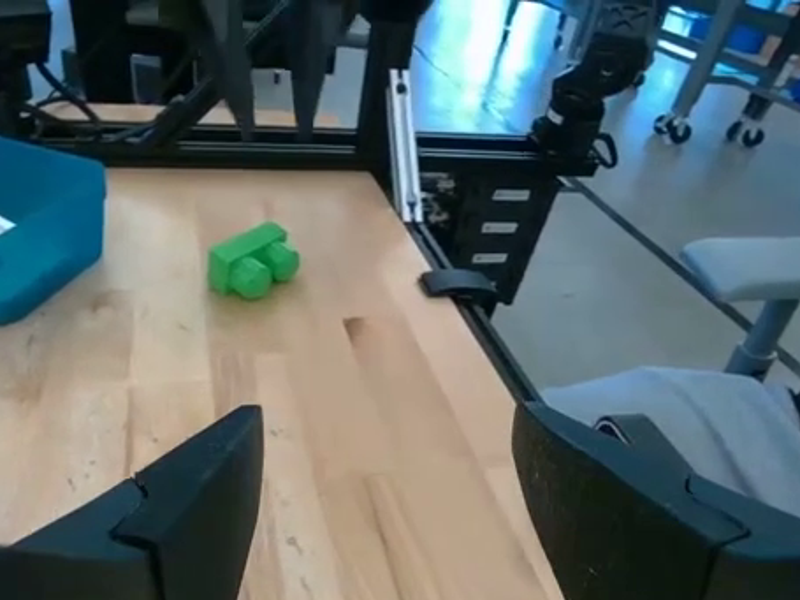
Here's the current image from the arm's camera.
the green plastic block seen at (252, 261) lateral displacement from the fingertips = left 66 mm
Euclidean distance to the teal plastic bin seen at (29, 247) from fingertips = 309 mm
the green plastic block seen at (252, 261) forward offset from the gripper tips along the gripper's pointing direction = 291 mm
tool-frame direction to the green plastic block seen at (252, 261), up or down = down
